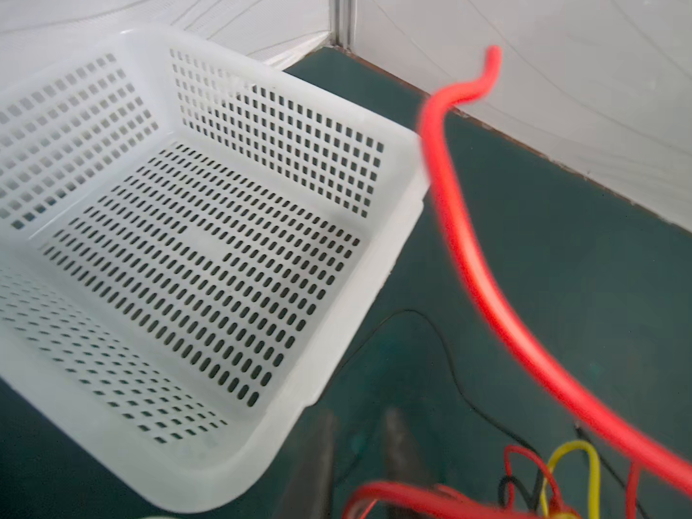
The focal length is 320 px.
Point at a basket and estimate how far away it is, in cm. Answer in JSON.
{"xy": [160, 216], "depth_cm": 32.9}
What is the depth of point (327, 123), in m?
0.293
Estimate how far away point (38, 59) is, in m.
0.290
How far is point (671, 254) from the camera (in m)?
0.341
